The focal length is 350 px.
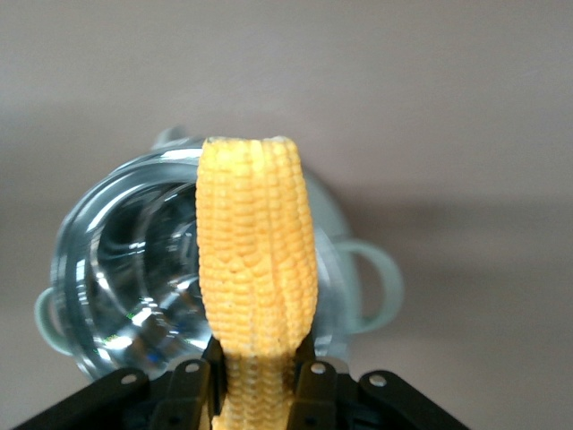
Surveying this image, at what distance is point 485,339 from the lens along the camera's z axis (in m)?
0.36

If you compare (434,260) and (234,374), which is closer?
(234,374)

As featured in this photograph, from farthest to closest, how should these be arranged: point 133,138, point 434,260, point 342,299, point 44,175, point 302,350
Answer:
1. point 44,175
2. point 133,138
3. point 434,260
4. point 342,299
5. point 302,350

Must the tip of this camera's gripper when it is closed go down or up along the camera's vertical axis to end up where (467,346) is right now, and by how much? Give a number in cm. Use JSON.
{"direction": "down", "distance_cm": 8.0}

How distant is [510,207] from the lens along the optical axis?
1.091 ft

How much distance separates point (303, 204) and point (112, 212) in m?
0.18

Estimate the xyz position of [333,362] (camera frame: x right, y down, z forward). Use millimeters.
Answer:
(19, 61, 144)

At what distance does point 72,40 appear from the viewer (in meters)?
0.37

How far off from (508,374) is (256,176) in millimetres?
400

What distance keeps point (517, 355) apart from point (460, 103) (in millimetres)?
268

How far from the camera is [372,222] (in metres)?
0.36

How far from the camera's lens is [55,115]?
1.295ft

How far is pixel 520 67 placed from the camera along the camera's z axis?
1.004 ft

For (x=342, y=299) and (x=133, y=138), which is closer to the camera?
(x=342, y=299)

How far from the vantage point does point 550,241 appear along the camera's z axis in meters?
0.33

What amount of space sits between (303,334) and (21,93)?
1.476 ft

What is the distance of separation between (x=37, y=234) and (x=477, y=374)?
548 millimetres

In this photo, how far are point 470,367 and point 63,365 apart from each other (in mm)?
521

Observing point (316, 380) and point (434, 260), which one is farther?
point (434, 260)

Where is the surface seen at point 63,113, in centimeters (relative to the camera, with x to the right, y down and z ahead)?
(-25.8, -11.8, 39.2)

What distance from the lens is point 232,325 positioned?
0.12 m

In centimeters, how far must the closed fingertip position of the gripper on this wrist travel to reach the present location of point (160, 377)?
5.6

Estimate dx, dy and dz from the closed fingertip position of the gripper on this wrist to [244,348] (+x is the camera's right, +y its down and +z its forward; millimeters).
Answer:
(-5, -12, -39)

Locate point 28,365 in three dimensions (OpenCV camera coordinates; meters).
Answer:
(-0.367, 0.210, 0.484)

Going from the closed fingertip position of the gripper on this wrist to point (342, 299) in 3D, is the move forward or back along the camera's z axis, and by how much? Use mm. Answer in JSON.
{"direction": "forward", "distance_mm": 57}

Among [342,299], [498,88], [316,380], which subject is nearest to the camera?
[316,380]

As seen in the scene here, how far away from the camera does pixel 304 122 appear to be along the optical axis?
0.35 meters
